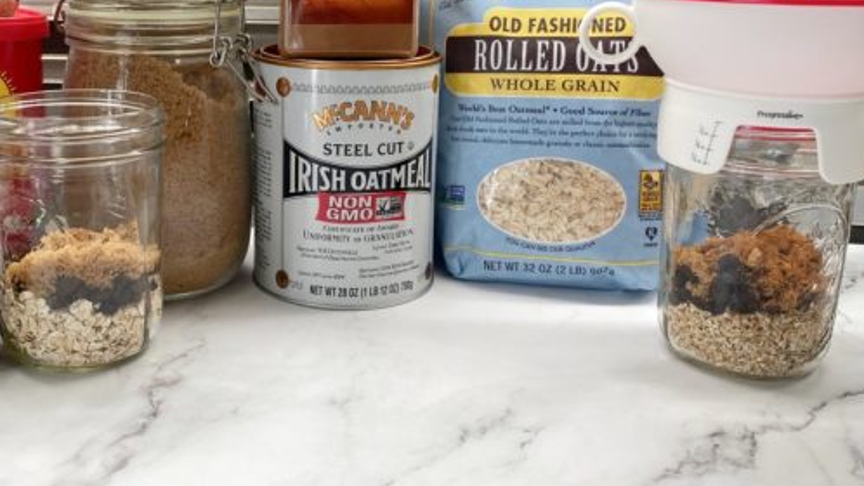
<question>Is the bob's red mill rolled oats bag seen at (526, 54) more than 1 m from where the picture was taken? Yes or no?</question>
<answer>No</answer>
